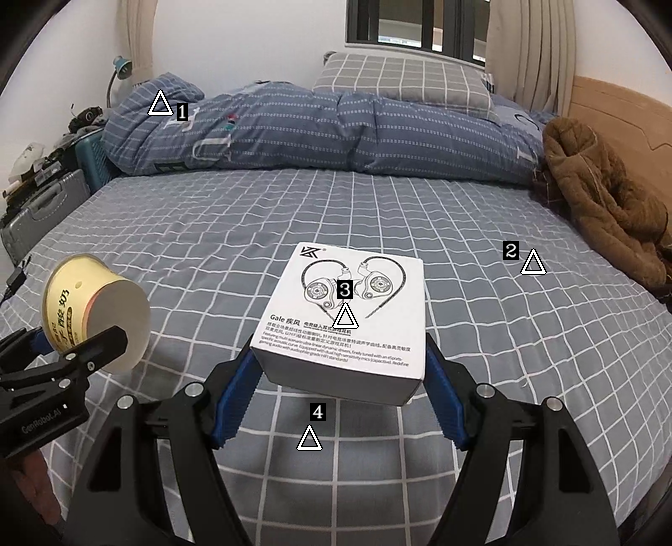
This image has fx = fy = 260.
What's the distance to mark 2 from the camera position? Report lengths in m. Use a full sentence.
The camera sees mark 2 at a depth of 0.354 metres.
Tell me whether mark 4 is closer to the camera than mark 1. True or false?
true
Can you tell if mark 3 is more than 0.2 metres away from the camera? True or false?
false
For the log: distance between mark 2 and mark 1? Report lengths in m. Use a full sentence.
Taking depth into account, mark 2 and mark 1 are 1.247 metres apart.
